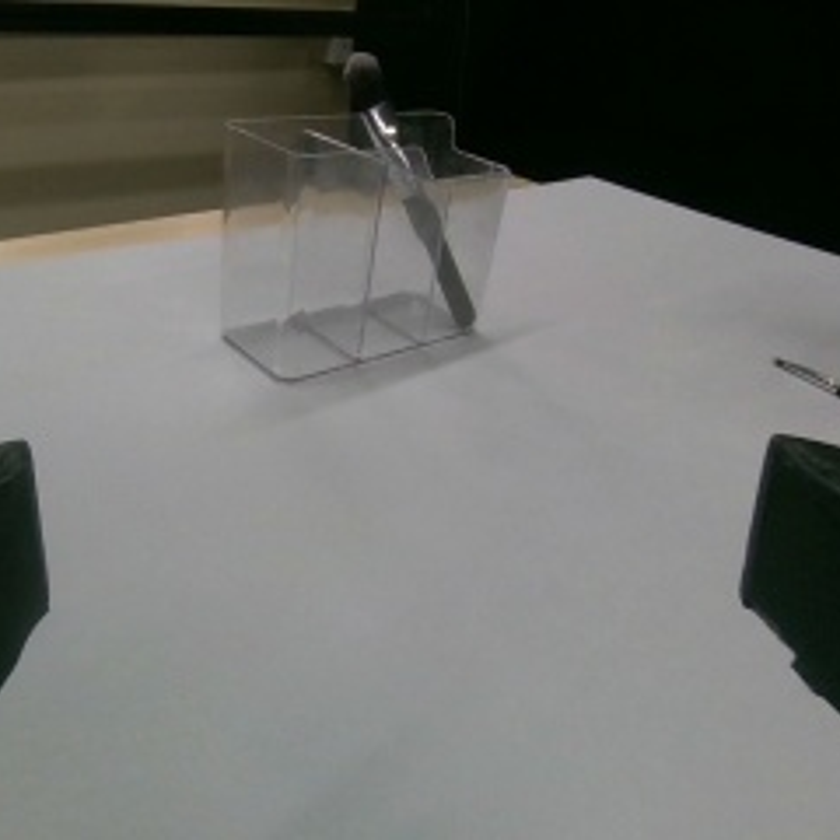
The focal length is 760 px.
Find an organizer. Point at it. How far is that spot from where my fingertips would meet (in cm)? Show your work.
Where the fingertips would meet: pixel (384, 471), depth: about 11.4 cm
Organizer: pixel (358, 236), depth: about 32.1 cm
Ahead = object depth - fingertip depth = 32.1 - 11.4 = 20.7 cm
Right of the fingertips: about 0.7 cm
Down from the fingertips: about -8.5 cm
Straight-line distance = sqrt(ahead^2 + right^2 + down^2) = sqrt(20.7^2 + 0.7^2 + (-8.5)^2) = 22.4 cm
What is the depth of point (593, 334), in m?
0.415
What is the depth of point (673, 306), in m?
0.462
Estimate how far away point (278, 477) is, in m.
0.281
